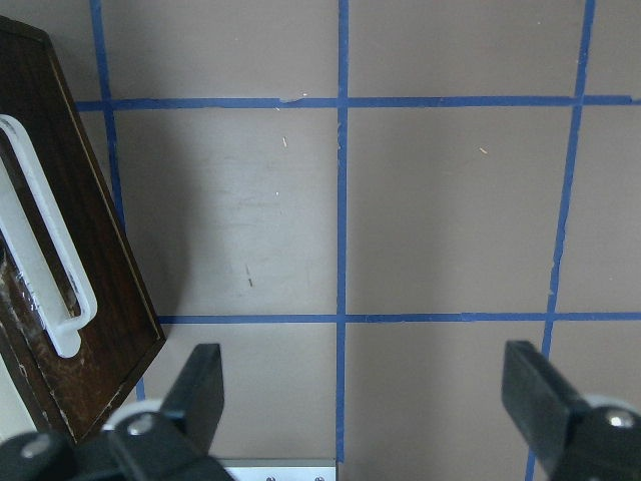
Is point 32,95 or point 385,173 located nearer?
point 32,95

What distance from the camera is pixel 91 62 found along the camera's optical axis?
0.459 m

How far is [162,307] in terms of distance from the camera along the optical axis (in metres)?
0.525

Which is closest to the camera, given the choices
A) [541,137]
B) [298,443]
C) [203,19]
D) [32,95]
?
[32,95]

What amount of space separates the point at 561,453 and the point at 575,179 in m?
0.449

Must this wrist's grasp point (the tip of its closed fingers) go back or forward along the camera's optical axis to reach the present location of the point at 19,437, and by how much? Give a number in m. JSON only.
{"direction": "back", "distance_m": 0.065}

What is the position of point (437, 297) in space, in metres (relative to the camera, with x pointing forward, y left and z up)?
(0.525, -0.121, -0.065)

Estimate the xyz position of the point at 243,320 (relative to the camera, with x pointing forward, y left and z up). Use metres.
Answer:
(0.531, 0.096, -0.092)

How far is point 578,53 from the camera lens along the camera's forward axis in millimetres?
459

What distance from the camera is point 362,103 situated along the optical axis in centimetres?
47.1

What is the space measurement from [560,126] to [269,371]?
41.2 cm

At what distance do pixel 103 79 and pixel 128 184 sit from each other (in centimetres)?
10.6

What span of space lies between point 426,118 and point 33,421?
419mm

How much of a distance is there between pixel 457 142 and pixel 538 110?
8.6 cm

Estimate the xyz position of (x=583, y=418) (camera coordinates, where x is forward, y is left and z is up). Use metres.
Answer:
(0.107, -0.058, -0.041)

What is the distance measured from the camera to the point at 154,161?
19.07 inches

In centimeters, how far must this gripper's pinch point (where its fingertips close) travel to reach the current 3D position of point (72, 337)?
29.7

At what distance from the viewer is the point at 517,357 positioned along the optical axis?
13.6 cm

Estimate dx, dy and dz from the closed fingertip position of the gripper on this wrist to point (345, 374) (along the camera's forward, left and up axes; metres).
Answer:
(0.390, -0.008, -0.120)

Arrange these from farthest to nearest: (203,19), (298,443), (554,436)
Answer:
(298,443), (203,19), (554,436)

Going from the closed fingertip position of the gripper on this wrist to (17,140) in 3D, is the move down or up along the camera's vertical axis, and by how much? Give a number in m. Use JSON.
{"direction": "up", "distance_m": 0.105}

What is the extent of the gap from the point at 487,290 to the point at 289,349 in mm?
233

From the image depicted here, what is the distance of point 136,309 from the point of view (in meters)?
0.487

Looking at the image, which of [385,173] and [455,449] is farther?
[455,449]

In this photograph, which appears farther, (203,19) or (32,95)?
(203,19)

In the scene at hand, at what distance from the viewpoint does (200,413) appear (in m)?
0.120

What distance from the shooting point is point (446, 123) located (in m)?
0.476
